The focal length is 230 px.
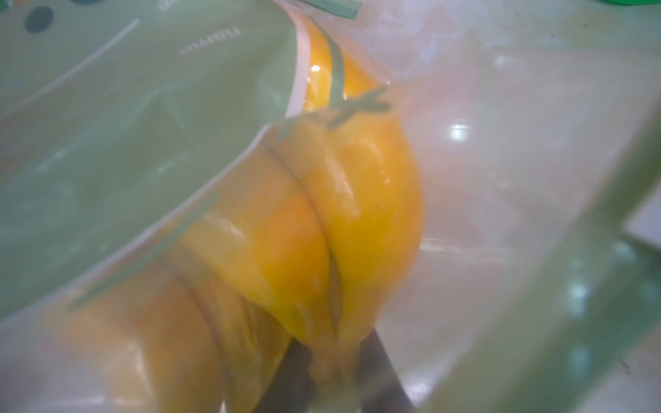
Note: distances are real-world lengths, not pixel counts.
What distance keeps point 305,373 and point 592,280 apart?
0.551 ft

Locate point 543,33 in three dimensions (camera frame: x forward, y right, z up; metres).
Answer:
(0.156, 0.144, 0.106)

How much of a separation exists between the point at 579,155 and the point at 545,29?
0.084 metres

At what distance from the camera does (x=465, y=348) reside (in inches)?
5.41

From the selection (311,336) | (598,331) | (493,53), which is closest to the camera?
(311,336)

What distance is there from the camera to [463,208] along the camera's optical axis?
14.8 centimetres

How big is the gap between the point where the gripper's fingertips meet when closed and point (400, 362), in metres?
0.077

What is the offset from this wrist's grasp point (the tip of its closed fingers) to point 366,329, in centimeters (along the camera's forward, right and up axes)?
(-1.1, 1.3, 0.7)

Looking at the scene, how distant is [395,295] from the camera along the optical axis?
14.9cm

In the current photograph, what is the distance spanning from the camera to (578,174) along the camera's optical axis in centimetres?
13.9

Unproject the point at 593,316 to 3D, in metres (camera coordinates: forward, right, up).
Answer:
(0.129, 0.147, -0.060)

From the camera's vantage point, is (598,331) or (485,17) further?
(485,17)

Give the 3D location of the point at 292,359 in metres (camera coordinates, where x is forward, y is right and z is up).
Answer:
(0.070, -0.011, -0.045)

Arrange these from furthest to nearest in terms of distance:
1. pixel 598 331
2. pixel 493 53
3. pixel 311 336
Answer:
1. pixel 493 53
2. pixel 598 331
3. pixel 311 336

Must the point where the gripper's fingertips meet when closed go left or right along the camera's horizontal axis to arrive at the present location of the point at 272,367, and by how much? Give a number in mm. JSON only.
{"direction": "left", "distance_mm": 26}

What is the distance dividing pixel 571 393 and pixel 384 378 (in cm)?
14.1

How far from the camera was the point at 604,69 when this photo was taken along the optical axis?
5.73 inches

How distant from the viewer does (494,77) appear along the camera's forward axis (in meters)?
0.157

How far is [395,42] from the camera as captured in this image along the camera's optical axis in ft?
0.573

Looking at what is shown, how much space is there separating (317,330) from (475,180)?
0.429 ft

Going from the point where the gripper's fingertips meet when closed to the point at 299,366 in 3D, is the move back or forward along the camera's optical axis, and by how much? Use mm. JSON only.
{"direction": "back", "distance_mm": 27}

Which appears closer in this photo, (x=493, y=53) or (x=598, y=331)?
(x=598, y=331)

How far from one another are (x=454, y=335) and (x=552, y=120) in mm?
140

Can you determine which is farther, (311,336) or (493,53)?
(493,53)

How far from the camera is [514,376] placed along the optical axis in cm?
13.1

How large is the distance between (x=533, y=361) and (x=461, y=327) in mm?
39

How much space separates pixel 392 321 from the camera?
5.79 inches
